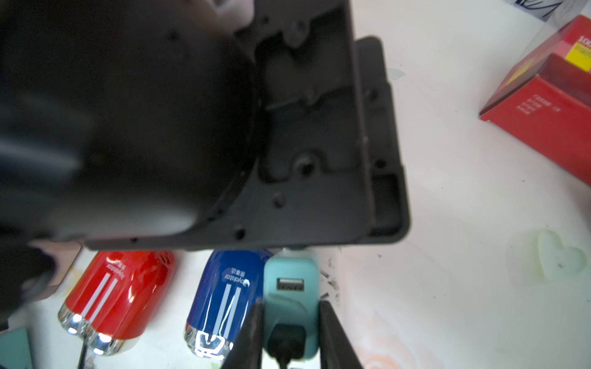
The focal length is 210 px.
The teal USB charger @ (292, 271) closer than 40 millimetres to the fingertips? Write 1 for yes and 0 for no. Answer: 1
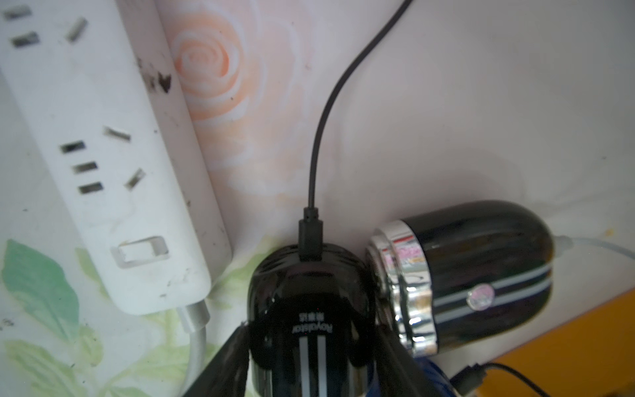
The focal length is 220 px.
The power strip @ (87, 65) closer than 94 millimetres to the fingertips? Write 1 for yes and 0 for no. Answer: 0
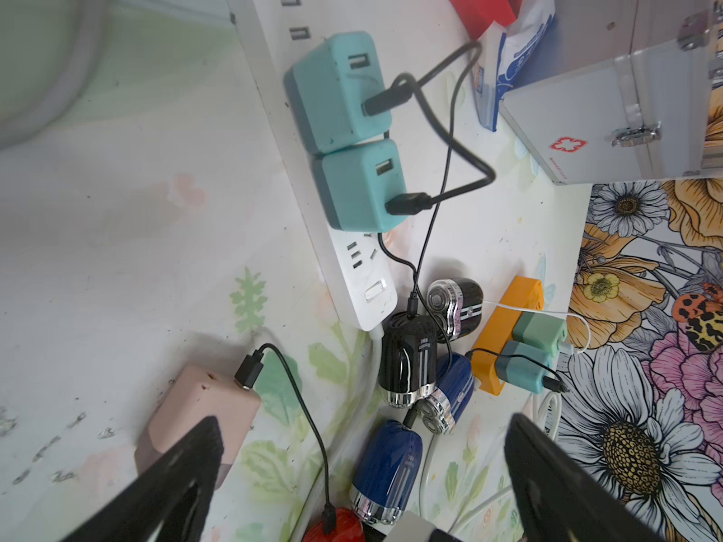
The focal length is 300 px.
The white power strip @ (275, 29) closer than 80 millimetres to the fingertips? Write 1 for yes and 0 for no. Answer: 0
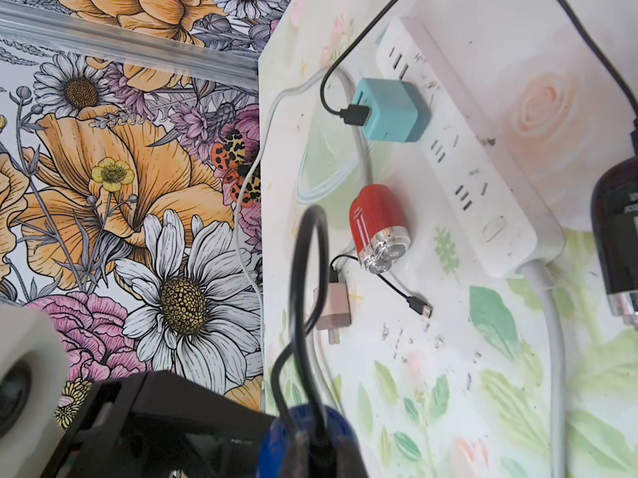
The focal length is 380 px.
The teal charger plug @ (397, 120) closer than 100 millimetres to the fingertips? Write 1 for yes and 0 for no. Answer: 0
